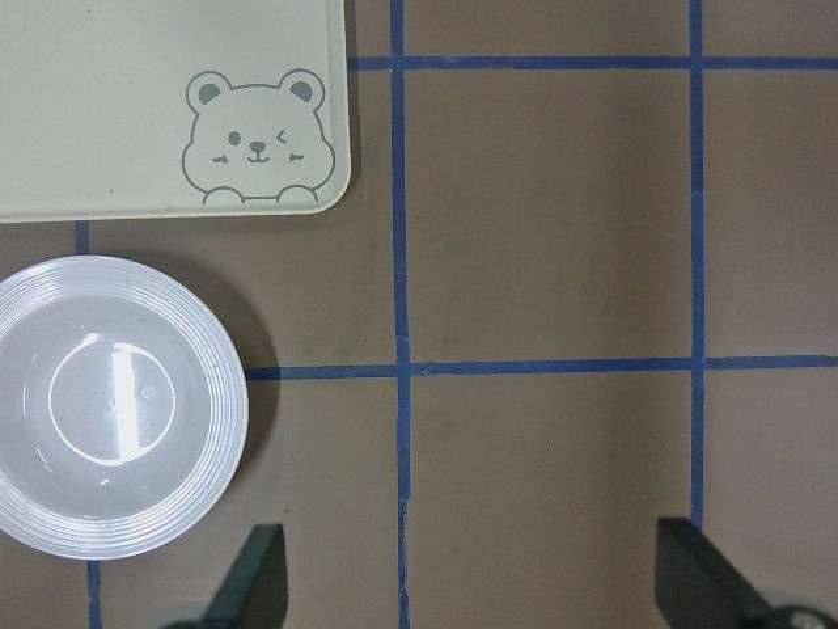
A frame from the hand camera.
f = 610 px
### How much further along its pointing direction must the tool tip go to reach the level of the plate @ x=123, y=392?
It's 304 mm.

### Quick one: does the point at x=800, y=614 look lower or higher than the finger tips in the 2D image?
The point at x=800, y=614 is lower in the 2D image.

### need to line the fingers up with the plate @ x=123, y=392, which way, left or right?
Left, that's it.

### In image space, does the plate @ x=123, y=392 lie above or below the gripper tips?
In the image, the plate @ x=123, y=392 is above the gripper tips.

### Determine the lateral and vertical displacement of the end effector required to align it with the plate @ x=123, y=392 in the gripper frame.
The gripper should go 241 mm left and 36 mm down.

